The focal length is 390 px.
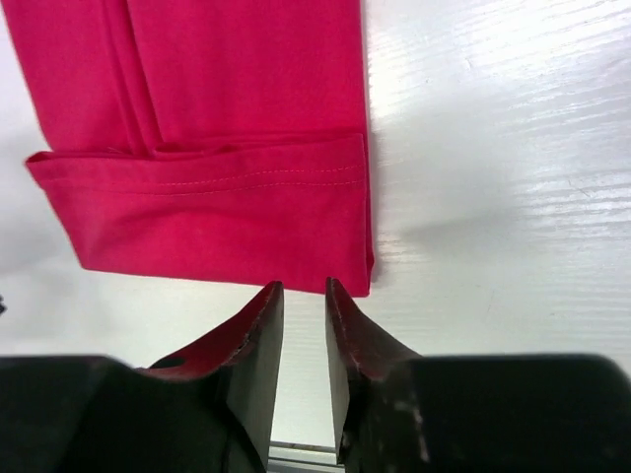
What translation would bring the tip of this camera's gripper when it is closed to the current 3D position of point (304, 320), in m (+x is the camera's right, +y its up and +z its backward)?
(-0.003, -0.029, -0.083)

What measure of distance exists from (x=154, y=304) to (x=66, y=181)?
0.097 metres

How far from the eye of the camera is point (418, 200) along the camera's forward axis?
186 mm

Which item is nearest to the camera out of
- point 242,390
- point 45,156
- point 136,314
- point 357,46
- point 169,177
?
point 242,390

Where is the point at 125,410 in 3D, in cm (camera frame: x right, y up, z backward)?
(-2.0, -1.8, -4.1)

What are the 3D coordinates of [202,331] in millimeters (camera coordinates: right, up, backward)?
(-78, -63, -265)

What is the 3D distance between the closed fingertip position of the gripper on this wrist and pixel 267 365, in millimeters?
39

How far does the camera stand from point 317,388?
9.69 inches

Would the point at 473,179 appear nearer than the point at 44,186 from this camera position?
Yes

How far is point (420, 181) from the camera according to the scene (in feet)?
0.602

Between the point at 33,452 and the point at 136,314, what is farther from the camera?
the point at 136,314

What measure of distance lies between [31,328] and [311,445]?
26.3 cm

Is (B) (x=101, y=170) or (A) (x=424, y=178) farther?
(B) (x=101, y=170)

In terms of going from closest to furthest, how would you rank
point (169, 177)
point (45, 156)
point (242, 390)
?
point (242, 390), point (169, 177), point (45, 156)

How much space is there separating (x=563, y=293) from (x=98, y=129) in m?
0.262

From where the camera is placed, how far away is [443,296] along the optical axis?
198 mm

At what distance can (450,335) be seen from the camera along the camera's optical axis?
0.203m

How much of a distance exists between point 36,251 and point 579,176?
356 mm

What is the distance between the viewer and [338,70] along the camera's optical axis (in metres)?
0.176

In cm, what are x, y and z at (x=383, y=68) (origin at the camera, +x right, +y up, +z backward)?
(2.9, 7.6, -17.3)

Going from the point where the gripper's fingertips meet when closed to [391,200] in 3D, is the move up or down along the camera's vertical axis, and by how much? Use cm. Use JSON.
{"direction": "up", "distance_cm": 3.8}

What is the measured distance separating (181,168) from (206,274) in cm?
6.3

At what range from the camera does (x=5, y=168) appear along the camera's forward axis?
28.0cm

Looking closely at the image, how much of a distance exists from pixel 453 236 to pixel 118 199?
0.191 meters

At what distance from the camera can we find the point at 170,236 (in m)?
0.230

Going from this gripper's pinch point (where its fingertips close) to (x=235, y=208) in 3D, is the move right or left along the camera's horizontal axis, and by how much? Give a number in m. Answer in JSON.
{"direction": "left", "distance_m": 0.039}

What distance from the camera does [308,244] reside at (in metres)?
0.206
